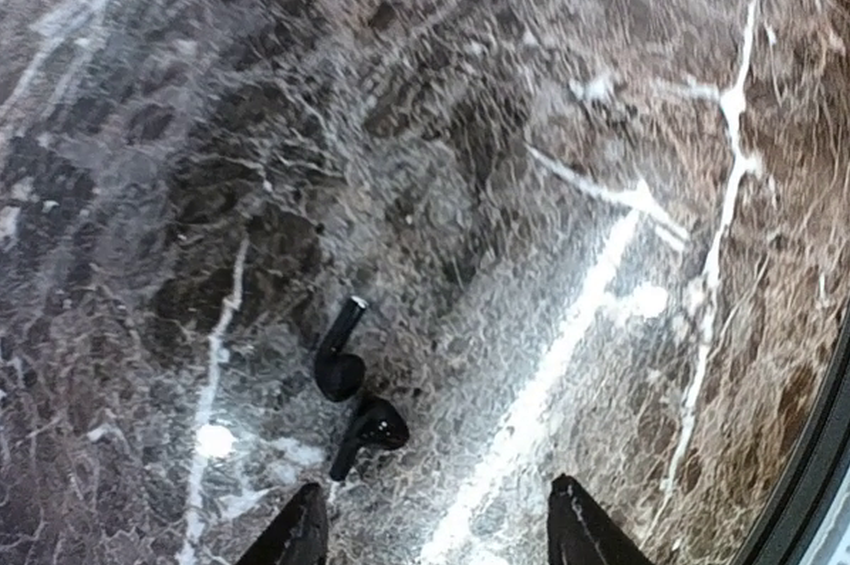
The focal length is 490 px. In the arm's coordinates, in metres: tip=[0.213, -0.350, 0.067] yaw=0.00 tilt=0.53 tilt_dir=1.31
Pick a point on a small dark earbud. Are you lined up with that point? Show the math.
Small dark earbud: at (337, 371)
Where the gripper would land: (412, 432)
Gap right in the picture ≈ -0.022 m
Gap up in the picture ≈ 0.023 m
Picture right, in the arm's axes = (cos(yaw), sin(yaw)) = (cos(0.00), sin(0.00)) = (1.000, 0.000)
Picture up, in the arm's axes = (-sin(yaw), cos(yaw)) = (0.000, 1.000)
Move = gap right · picture right + gap up · picture up = -0.022 · (1.000, 0.000) + 0.023 · (0.000, 1.000) = (-0.022, 0.023) m
Target = tip + move = (0.213, -0.350) + (-0.022, 0.023) = (0.191, -0.327) m
Distance to move = √((-0.022)² + 0.023²) = 0.032 m
Lined up (within 0.02 m)? 0.032 ≥ 0.02, so no
